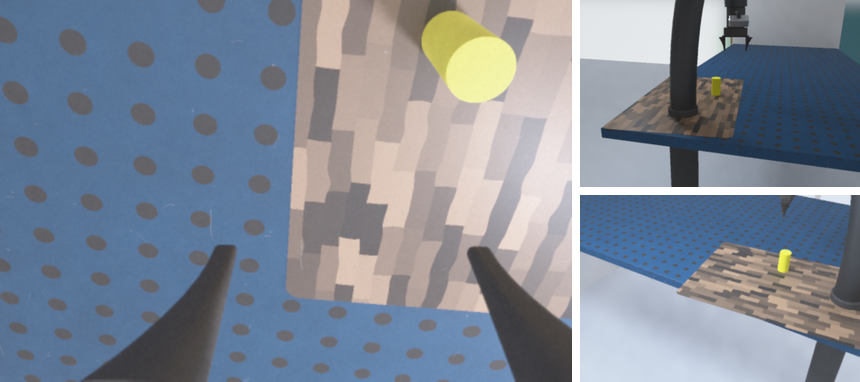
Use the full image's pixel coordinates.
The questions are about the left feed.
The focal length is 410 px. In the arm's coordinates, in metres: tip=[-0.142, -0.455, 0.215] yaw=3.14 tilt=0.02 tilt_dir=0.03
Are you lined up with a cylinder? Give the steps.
Cylinder: pixel (468, 56)
Where the gripper would land: (341, 76)
Error right in the picture ≈ 0.059 m
Error up in the picture ≈ 0.033 m
Picture right, in the arm's axes = (cos(yaw), sin(yaw)) = (cos(3.14), sin(3.14)) = (-1.000, 0.002)
Picture up, in the arm's axes = (-sin(yaw), cos(yaw)) = (-0.002, -1.000)
Move = error right × picture right + error up × picture up = 0.059 × (-1.000, 0.002) + 0.033 × (-0.002, -1.000) = (-0.059, -0.033) m
Goal = tip + move = (-0.142, -0.455) + (-0.059, -0.033) = (-0.201, -0.488) m
Length of the move = √((-0.059)² + (-0.033)²) = 0.068 m
Lined up (within 0.02 m)? 0.068 ≥ 0.02, so no
